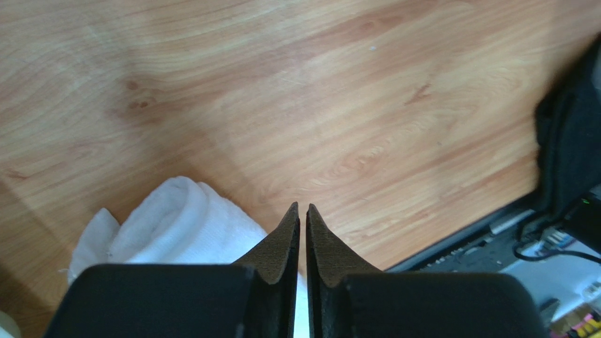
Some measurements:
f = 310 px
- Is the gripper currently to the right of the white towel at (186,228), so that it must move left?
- Yes
